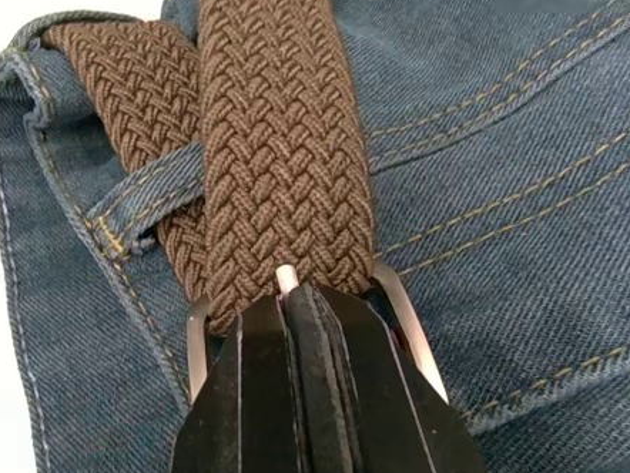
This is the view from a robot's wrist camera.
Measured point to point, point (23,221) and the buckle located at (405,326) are 9.8 centimetres apart.
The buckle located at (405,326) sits 9.2 centimetres from the camera.
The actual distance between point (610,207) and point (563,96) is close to 3.2 centimetres.
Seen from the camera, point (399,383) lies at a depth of 6.7 centimetres.
